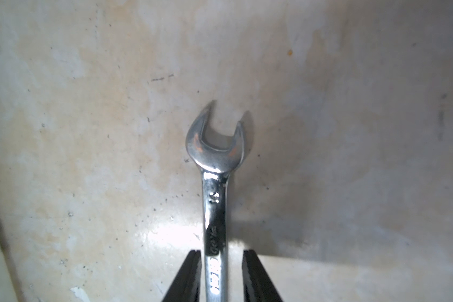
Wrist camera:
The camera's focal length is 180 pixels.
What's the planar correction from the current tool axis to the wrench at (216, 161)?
right: 0.2 cm / up: 4.7 cm
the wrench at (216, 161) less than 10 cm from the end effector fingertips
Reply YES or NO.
YES
